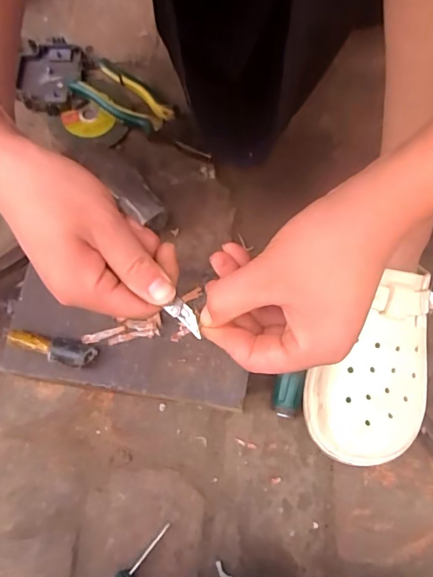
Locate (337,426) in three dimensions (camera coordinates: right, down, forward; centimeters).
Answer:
(9.8, 11.2, 36.7)

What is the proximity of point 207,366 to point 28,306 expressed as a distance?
177mm

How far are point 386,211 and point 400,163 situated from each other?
24 mm

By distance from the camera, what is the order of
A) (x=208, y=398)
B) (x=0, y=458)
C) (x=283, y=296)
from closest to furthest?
(x=283, y=296), (x=208, y=398), (x=0, y=458)

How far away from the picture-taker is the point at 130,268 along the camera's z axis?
0.264 meters

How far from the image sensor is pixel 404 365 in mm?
389

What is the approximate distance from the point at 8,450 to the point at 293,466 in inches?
11.01

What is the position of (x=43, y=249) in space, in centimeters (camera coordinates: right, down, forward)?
(-9.3, -2.0, 25.6)

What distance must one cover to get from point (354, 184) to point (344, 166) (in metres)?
0.333

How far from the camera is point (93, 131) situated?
58.5 centimetres

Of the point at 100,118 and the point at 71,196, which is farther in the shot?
the point at 100,118

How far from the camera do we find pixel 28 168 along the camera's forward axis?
9.88 inches

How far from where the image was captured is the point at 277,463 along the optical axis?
0.440 metres

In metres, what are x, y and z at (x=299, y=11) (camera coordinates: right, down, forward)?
(0.049, -0.160, 0.281)

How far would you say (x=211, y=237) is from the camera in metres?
0.526

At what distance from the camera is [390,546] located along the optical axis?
409 millimetres

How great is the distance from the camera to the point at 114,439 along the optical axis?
1.490 feet

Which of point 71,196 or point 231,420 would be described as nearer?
point 71,196

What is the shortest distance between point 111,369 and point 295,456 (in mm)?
196

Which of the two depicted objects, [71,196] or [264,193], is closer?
[71,196]

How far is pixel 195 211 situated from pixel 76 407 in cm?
24.9

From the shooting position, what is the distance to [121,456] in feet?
1.474

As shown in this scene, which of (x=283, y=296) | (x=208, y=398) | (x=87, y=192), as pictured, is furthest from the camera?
(x=208, y=398)
